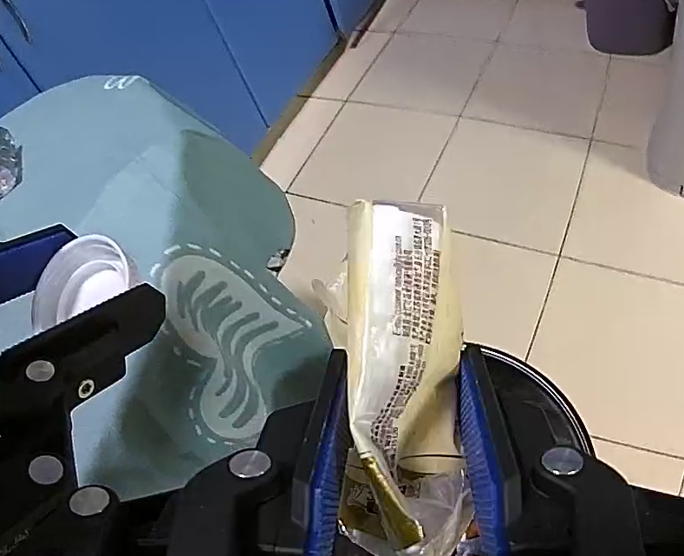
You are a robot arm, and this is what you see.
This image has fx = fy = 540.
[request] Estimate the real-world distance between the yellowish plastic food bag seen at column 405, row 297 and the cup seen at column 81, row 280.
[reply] ~0.110 m
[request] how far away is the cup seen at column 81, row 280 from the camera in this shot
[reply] ~0.156 m
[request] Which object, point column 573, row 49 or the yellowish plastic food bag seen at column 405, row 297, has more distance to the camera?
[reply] point column 573, row 49
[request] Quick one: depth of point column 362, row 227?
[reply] ~0.106 m
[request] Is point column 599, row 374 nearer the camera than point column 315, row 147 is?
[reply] yes
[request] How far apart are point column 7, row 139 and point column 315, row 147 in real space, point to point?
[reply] ~0.829 m
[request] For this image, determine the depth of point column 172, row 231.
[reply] ~0.318 m
